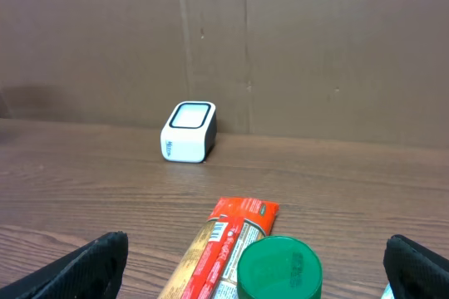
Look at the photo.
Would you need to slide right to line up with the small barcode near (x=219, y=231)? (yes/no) no
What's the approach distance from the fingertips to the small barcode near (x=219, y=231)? Looking down the gripper's axis, the fingertips are behind the small barcode near (x=219, y=231) by 15.9 centimetres.
